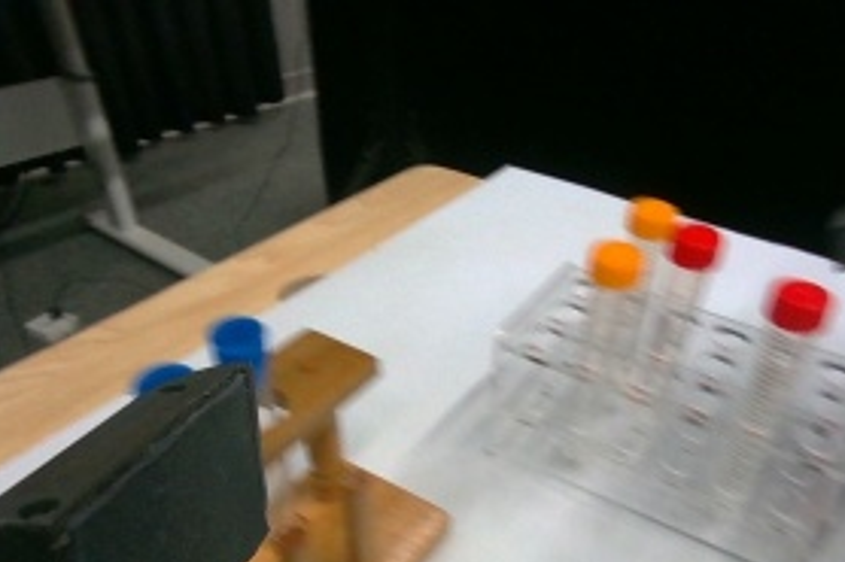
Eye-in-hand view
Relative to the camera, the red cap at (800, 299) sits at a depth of 8.8 inches.
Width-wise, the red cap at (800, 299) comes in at 0.7 inches.
